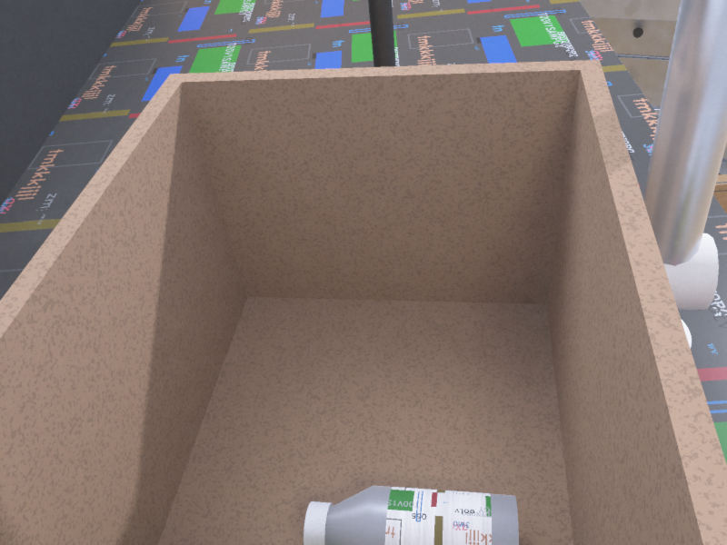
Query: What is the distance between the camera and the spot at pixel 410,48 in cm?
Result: ~97.6 centimeters.
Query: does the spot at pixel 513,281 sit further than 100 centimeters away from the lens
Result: Nope.
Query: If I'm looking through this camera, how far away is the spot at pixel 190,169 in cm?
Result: ~47.3 centimeters.
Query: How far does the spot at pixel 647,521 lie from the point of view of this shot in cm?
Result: ~24.7 centimeters.
